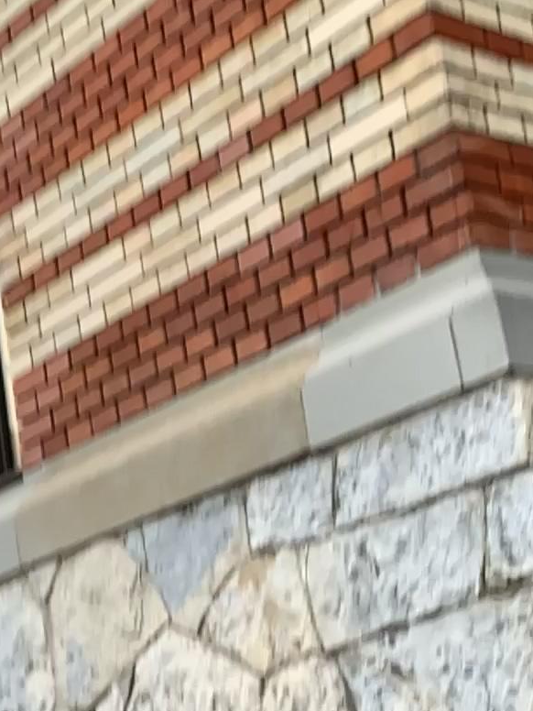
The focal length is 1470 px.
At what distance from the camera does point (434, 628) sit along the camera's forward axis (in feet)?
9.75

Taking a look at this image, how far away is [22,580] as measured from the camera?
4.15 m

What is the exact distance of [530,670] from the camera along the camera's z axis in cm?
281

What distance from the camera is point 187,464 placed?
3.61 meters

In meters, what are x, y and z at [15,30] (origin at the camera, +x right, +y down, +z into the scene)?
(-0.76, -0.99, 4.59)

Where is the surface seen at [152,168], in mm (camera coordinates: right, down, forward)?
(-299, -497, 3957)

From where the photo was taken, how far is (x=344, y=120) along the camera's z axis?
11.1 feet

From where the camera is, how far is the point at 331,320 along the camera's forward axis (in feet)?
11.1

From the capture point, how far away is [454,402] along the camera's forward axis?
117 inches

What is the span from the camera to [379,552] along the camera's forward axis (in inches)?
122

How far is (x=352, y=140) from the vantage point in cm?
338
